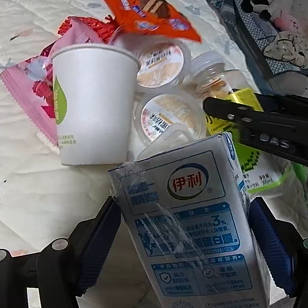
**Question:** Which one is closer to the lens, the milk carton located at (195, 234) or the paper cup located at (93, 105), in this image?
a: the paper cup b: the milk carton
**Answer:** b

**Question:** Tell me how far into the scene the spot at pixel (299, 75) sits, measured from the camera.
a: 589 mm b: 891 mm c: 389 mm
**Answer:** b

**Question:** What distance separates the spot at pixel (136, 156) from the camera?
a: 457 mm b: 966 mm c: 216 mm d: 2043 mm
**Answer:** c

